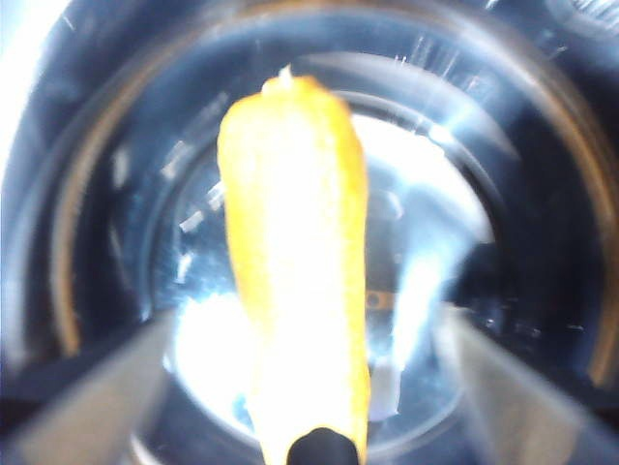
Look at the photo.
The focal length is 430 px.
- Which way, up or down in its own camera frame, should the end effector shift to point directly at the glossy yellow-orange toy corn cob located at (295, 262)?
(A) down
(B) up
- (B)
- the depth at the glossy yellow-orange toy corn cob located at (295, 262)?
(A) 10 centimetres
(B) 7 centimetres
(C) 23 centimetres
(D) 15 centimetres
- (A)
